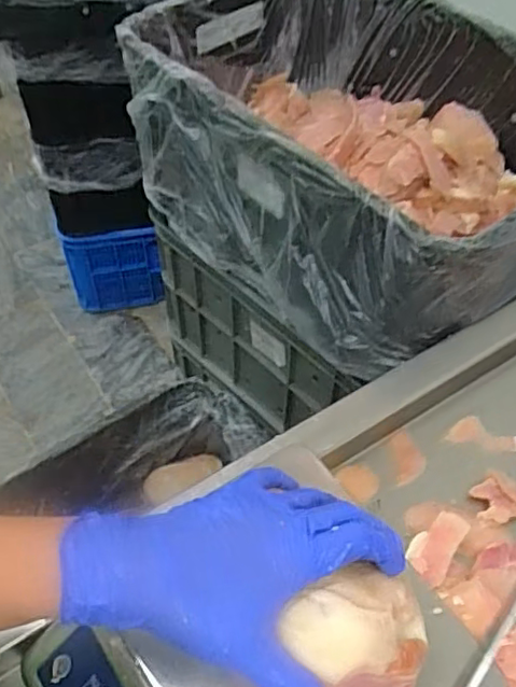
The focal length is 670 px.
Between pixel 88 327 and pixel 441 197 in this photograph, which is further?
pixel 88 327

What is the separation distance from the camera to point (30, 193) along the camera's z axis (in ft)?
7.212

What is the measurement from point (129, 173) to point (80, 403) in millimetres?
557

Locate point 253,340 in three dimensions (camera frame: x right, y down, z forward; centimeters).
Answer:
(-0.5, 0.1, 97.5)

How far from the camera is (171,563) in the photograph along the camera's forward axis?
1.052 ft

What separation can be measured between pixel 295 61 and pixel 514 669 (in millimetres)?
854

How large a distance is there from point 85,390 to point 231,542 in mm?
1422

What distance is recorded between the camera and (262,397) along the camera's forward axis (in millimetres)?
1038

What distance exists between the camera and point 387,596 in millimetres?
352

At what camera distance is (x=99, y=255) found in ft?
5.647

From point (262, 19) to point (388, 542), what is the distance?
0.795m

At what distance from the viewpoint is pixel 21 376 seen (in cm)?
171.4

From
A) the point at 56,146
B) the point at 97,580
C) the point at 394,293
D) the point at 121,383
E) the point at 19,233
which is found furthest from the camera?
the point at 19,233

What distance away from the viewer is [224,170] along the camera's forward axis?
30.55 inches

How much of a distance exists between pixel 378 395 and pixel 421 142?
1.126ft

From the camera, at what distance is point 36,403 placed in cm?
165.6

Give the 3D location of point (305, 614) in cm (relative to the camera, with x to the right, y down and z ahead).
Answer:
(2.4, 13.9, 32.6)

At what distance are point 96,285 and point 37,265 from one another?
276 millimetres

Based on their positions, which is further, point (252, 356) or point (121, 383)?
point (121, 383)

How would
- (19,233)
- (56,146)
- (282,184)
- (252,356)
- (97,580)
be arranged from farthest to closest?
(19,233) → (56,146) → (252,356) → (282,184) → (97,580)

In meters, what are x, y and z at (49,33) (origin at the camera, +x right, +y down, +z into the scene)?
(-0.382, -0.557, 1.326)

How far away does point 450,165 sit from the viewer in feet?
2.657
